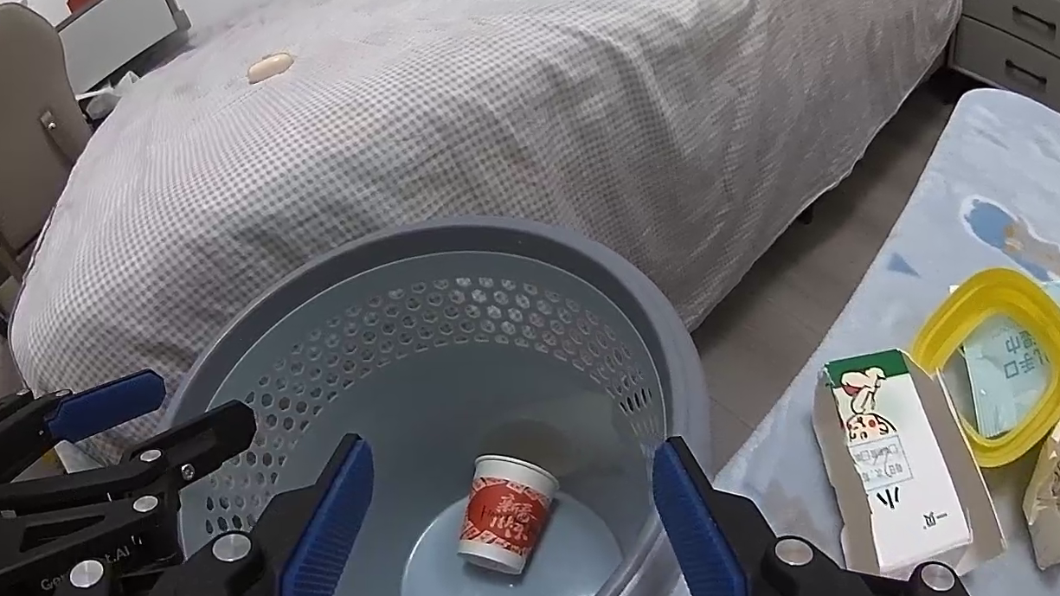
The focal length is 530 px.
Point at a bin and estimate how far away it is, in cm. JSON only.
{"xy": [306, 293], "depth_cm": 30.3}
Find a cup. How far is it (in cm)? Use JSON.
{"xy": [505, 511], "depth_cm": 38.1}
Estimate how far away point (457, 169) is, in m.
0.372
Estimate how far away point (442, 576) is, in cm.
39.2
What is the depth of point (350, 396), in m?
0.348
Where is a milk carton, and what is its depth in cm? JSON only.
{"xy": [890, 462], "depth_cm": 13.6}
